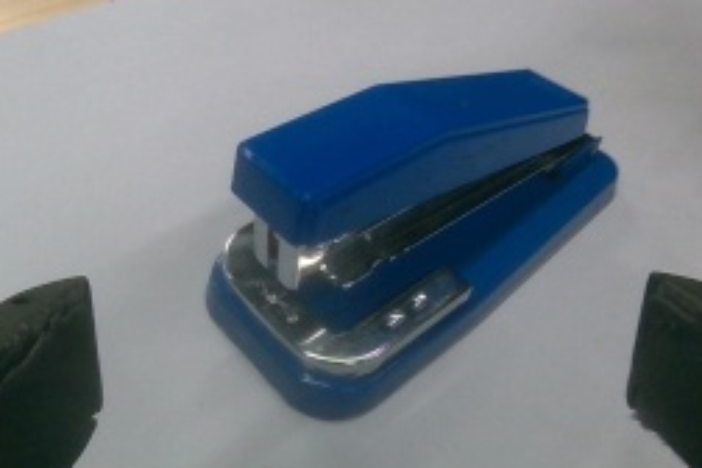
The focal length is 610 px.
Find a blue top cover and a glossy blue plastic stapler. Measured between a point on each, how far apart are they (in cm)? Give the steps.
Blue top cover: at (413, 137), depth ≈ 12.8 cm
Glossy blue plastic stapler: at (419, 188), depth ≈ 13.6 cm
Offset across the image ≈ 1.0 cm
Depth offset = 13.6 − 12.8 = 0.8 cm
Straight-line distance = √(offset across the image² + depth offset²) = √(1.0² + 0.8²) = 1.3 cm
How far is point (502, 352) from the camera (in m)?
0.159
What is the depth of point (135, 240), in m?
0.181
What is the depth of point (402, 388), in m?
0.151
